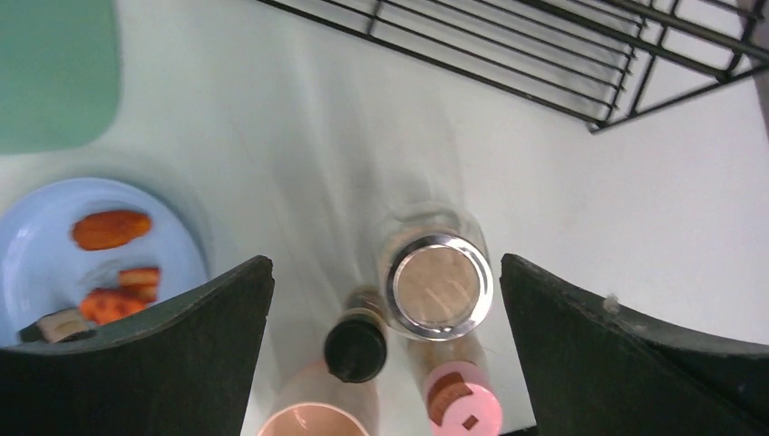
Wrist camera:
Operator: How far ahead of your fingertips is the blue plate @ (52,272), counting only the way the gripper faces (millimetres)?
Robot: 101 mm
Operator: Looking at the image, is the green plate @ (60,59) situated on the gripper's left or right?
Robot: left
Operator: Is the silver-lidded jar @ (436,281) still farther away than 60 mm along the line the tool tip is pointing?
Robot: no
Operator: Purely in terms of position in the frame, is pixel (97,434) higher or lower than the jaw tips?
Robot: lower
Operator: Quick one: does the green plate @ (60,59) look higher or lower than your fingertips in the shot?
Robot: higher
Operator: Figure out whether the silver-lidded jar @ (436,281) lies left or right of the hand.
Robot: right
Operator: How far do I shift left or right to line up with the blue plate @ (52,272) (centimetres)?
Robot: left: 30.1 cm
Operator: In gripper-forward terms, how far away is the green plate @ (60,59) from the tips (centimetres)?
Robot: 18.2 cm
